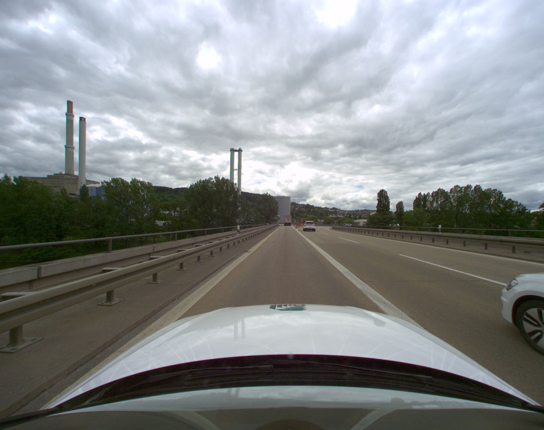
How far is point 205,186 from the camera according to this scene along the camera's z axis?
75.4 metres

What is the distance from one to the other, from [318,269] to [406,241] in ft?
41.8

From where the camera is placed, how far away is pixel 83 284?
3.11 meters

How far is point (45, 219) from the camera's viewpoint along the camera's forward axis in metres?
72.9

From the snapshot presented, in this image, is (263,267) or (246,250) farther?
(246,250)

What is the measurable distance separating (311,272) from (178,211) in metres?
75.7

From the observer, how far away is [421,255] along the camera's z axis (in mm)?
9444

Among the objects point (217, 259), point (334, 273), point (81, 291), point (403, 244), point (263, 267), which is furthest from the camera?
point (403, 244)

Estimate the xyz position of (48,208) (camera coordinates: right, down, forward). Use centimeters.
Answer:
(-6864, -191, 7264)

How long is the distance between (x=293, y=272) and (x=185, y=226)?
79.4 m

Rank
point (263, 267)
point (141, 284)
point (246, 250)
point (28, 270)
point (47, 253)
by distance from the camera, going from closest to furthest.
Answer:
point (28, 270) → point (141, 284) → point (263, 267) → point (246, 250) → point (47, 253)

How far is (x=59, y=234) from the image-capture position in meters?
74.9

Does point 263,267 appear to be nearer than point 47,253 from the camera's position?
Yes

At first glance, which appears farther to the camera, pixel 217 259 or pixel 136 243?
pixel 136 243

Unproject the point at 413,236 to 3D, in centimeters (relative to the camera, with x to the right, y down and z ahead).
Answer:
(1248, 189, 1855)

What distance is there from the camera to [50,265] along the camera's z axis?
390 cm

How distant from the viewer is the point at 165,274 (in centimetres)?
600

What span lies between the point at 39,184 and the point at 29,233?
16.5 m

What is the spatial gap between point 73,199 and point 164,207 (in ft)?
104

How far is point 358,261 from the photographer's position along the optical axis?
826 cm

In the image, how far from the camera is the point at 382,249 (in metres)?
11.4

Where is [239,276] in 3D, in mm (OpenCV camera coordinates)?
(-896, 1714, 6265)

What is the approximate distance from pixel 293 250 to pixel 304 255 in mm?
1792
